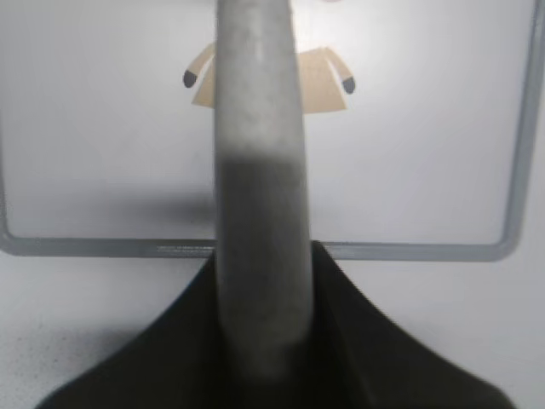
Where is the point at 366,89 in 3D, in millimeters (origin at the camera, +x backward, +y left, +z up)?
(-165, -36, 39)

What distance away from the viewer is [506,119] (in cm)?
16.8

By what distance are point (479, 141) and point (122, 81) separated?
144 mm

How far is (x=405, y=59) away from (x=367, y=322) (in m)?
0.12

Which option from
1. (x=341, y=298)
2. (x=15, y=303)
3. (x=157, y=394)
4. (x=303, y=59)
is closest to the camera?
(x=157, y=394)

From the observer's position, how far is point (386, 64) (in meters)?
0.16

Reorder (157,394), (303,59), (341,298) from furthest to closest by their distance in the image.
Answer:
(303,59) > (341,298) > (157,394)

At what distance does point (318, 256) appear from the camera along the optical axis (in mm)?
105

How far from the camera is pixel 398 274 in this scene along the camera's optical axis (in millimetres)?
185

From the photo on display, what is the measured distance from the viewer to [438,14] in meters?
0.16

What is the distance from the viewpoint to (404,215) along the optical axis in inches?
6.90

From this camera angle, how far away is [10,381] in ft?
0.62

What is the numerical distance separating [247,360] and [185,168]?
0.344ft

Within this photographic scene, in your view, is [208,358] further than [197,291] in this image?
No

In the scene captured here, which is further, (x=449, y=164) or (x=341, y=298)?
(x=449, y=164)

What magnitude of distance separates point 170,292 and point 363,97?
117 millimetres

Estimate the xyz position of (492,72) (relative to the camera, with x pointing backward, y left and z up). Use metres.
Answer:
(-0.165, -0.085, 0.045)

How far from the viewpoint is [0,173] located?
6.68 inches

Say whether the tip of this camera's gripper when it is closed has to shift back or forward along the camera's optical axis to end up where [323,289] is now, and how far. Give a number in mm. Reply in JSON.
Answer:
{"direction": "back", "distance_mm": 31}

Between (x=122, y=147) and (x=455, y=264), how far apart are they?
150 millimetres

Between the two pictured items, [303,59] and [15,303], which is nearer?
[303,59]

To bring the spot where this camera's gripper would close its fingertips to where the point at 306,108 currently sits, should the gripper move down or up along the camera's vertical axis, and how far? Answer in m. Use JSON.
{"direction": "up", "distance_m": 0.057}

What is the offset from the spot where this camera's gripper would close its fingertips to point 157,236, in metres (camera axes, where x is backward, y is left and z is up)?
(-0.054, 0.047, 0.006)

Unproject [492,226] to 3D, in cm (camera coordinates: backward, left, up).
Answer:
(-17.7, -9.2, -1.6)

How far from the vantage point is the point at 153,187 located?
171 millimetres

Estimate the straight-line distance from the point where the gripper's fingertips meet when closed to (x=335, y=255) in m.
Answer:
0.06

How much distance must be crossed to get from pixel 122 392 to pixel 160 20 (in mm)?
139
